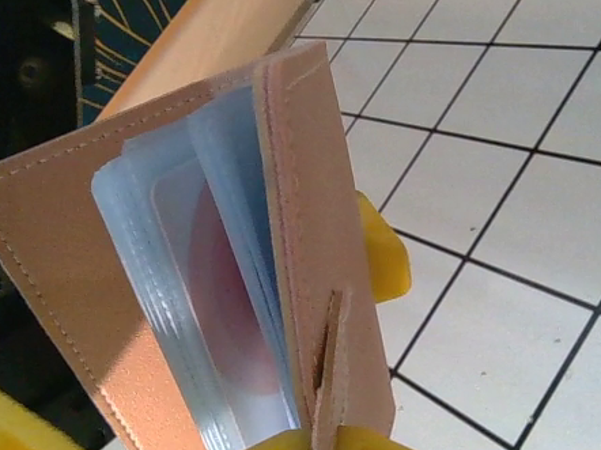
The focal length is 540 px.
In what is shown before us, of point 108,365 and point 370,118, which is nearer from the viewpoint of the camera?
point 108,365

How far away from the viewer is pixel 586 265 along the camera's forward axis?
13.40 inches

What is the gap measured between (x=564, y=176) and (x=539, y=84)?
9.8 centimetres

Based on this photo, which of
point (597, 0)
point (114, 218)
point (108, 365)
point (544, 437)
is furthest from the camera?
point (597, 0)

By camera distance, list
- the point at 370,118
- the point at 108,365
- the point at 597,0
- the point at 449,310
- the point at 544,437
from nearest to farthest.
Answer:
the point at 108,365 → the point at 544,437 → the point at 449,310 → the point at 597,0 → the point at 370,118

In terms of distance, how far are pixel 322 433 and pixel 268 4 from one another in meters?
0.798

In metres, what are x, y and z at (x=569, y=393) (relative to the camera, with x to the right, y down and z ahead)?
(0.158, 0.099, 0.306)

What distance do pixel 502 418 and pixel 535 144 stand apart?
0.211 m

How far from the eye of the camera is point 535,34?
1.556 feet

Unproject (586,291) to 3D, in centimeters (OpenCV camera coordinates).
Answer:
(18.1, 4.2, 33.1)

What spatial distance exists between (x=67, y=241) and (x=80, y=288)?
1.2cm

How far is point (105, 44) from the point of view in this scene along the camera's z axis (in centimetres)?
67.7

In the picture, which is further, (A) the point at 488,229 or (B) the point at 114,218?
(A) the point at 488,229

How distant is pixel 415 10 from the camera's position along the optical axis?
599 millimetres

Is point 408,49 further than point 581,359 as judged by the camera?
Yes

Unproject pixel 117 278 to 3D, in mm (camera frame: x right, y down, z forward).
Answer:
(-44, 13, 130)

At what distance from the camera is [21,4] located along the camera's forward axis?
0.125 m

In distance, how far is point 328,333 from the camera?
0.313 feet

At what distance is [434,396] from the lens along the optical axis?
1.164 feet

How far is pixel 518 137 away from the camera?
42.6cm

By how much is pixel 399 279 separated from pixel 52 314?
93mm

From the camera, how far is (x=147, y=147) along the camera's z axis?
9.9 cm
